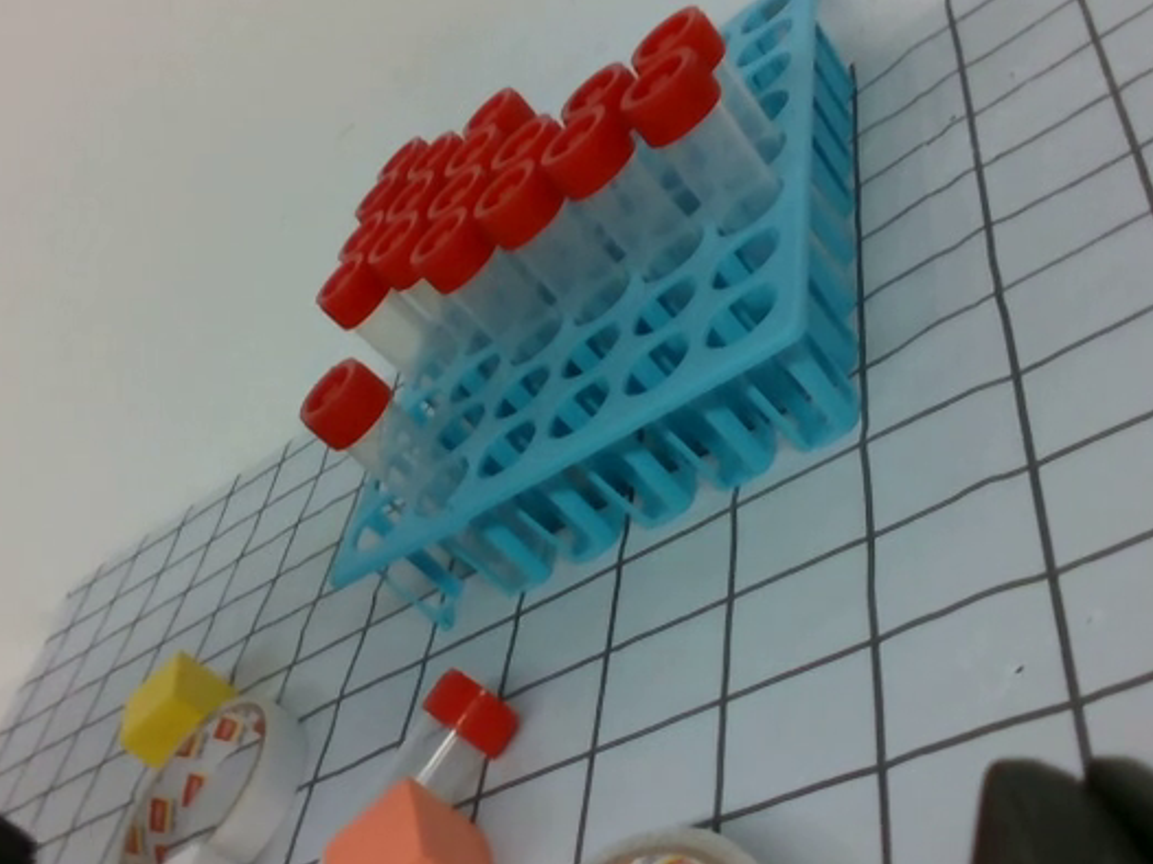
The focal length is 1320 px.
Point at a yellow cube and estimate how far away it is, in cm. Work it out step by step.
Position in the image: (176, 705)
Edge pixels: (124, 749), (209, 670)
Size in the image = sqrt((209 - 124)^2 + (749 - 670)^2) = 116 px
Physical size: about 4.7 cm
Distance = focal length * physical size / size in the image = 1320 * 4.7 / 116 = 53.5 cm
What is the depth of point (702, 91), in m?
0.424
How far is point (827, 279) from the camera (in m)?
0.454
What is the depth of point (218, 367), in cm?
76.6
